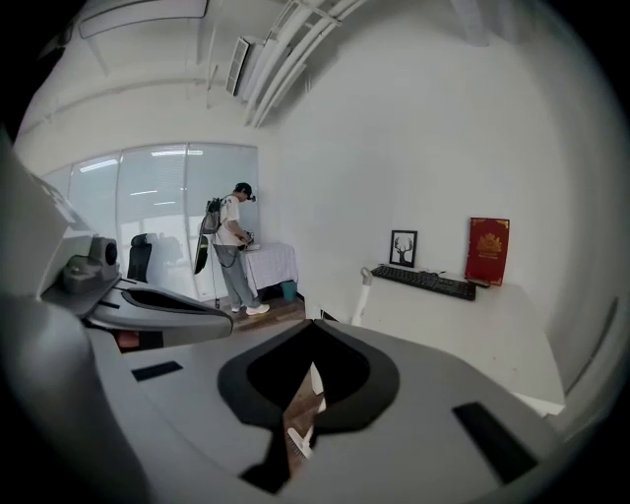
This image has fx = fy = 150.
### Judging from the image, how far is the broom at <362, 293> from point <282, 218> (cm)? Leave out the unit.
200.6

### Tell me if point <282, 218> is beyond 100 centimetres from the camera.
Yes.

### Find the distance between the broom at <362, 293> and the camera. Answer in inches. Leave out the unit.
13.1

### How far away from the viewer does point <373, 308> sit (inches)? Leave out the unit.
15.4

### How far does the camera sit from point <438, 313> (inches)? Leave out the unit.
12.4

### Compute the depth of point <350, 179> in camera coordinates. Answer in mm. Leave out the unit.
1029

